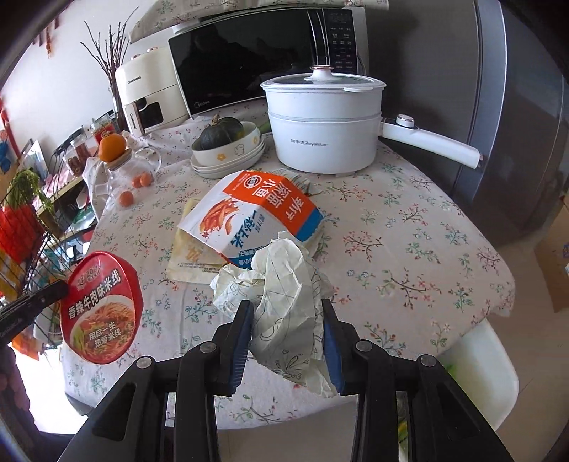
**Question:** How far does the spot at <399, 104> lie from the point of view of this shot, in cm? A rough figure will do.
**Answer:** 52 centimeters.

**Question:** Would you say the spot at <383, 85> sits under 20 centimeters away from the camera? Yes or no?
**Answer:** no

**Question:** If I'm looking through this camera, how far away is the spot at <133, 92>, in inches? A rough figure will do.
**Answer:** That's 16 inches.

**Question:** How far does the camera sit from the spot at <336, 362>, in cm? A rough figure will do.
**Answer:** Close to 7 centimeters.

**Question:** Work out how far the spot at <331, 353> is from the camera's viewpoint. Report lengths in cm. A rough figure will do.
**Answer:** The depth is 8 centimeters.

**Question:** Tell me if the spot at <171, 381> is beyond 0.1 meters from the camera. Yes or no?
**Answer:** no

